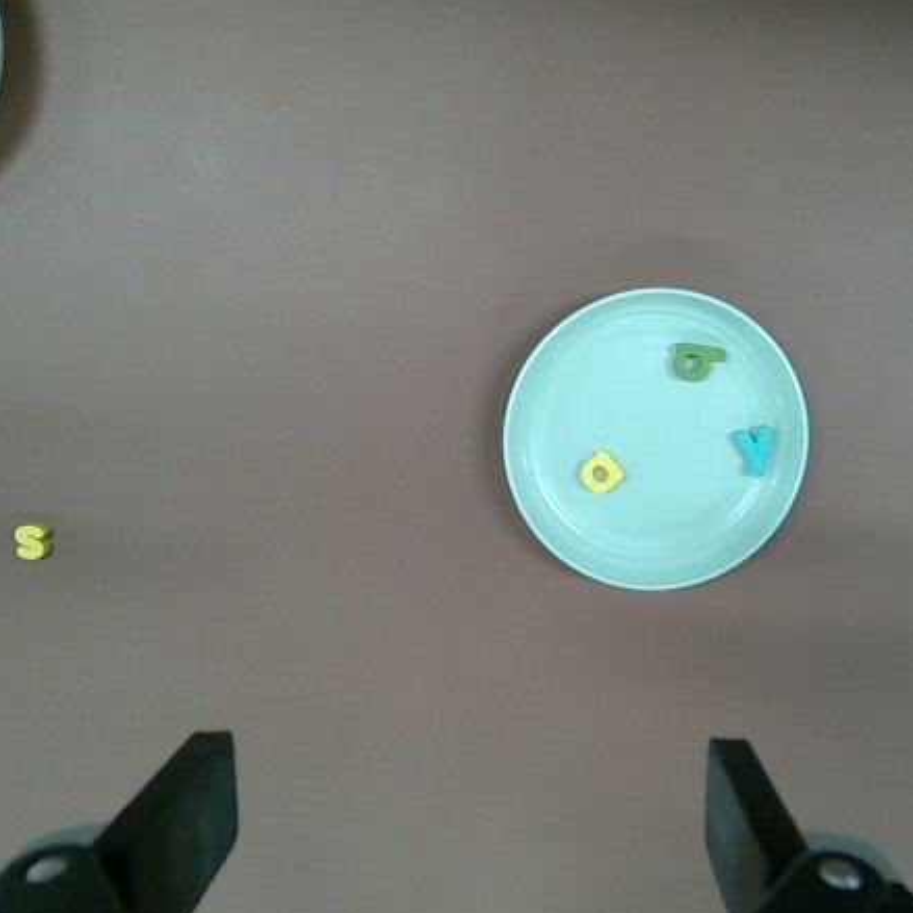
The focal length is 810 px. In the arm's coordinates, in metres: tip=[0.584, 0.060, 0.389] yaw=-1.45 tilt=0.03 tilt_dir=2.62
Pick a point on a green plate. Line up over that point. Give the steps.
Green plate: pixel (662, 533)
Spot straight below the gripper: (519, 473)
Error right in the image ≈ 0.097 m
Error up in the image ≈ -0.045 m
Image right, in the arm's axes = (cos(yaw), sin(yaw)) = (cos(-1.45), sin(-1.45)) = (0.121, -0.993)
Image up, in the arm's axes = (-sin(yaw), cos(yaw)) = (0.993, 0.121)
Move = error right × image right + error up × image up = 0.097 × (0.121, -0.993) + (-0.045) × (0.993, 0.121) = (-0.033, -0.102) m
Goal = tip + move = (0.584, 0.060) + (-0.033, -0.102) = (0.551, -0.042) m
Length of the move = √((-0.033)² + (-0.102)²) = 0.107 m
Already lined up (within 0.02 m)? 0.107 ≥ 0.02, so no
